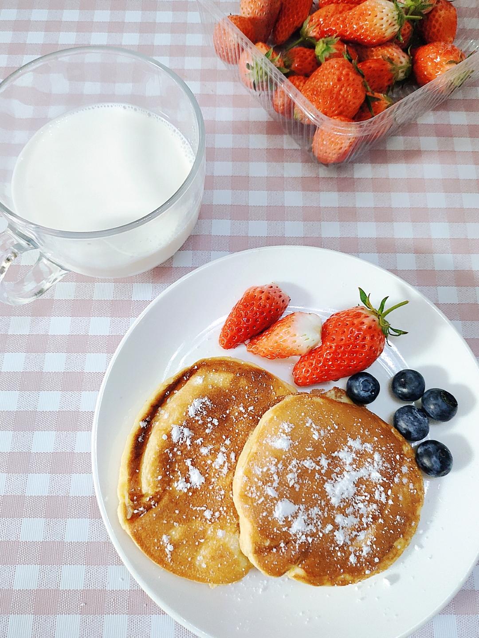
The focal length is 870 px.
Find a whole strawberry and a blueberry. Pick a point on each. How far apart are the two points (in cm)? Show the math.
Whole strawberry: pixel (347, 343), depth ≈ 38.0 cm
Blueberry: pixel (411, 422), depth ≈ 38.4 cm
Offset in the image plane ≈ 4.5 cm
Depth offset = 38.4 - 38.0 = 0.4 cm
Total distance = √(offset in the image plane² + depth offset²) = √(4.5² + 0.4²) = 4.5 cm
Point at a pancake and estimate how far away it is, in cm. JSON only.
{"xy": [193, 466], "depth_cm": 37.3}
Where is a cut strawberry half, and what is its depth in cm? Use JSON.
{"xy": [288, 337], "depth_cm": 38.6}
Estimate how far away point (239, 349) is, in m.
0.404
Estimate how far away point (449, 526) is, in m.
0.379
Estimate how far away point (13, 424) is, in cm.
40.6
